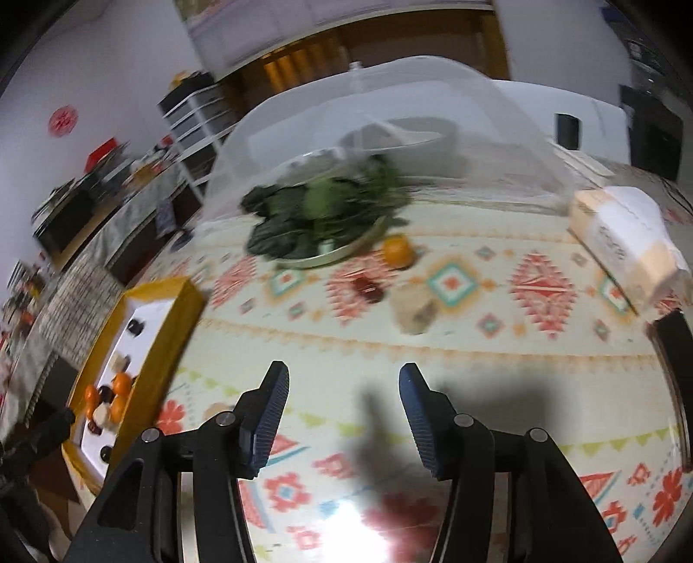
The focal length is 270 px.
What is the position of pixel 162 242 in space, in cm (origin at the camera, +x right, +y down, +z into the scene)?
(-129.9, -40.9, 156.9)

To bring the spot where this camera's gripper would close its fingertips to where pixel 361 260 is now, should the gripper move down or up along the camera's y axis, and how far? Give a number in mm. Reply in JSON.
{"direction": "up", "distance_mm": 79}

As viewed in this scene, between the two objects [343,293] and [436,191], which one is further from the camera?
[436,191]

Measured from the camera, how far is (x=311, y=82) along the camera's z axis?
1.184 ft

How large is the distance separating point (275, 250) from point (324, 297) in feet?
0.27

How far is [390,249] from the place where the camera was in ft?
0.82

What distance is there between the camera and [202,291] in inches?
14.10

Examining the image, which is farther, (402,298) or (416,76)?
(416,76)

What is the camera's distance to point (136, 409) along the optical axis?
205 mm

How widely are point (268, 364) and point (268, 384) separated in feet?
0.48

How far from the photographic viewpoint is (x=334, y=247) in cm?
29.1

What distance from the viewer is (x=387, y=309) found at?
23.9 cm

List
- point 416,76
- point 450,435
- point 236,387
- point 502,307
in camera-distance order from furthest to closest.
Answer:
point 416,76
point 236,387
point 502,307
point 450,435

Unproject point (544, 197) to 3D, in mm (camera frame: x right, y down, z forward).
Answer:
(246, -124, 237)

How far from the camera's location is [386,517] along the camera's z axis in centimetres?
12.8

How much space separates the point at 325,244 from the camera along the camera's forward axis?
0.990 ft

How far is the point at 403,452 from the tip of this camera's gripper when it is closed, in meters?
0.08

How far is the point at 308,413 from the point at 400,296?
0.12m

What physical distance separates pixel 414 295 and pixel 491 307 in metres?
0.07

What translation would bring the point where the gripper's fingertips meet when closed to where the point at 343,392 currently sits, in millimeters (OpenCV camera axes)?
(0, 36, 70)

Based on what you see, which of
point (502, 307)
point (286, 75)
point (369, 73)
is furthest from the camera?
point (286, 75)

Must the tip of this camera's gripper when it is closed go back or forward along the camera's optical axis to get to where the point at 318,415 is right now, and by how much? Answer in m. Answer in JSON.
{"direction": "forward", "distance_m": 0.063}

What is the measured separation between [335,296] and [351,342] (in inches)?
2.35

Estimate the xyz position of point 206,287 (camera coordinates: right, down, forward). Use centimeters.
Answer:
(-20.4, -1.8, 36.2)

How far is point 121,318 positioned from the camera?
372 millimetres

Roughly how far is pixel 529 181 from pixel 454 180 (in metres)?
0.10

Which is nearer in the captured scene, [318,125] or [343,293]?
[343,293]
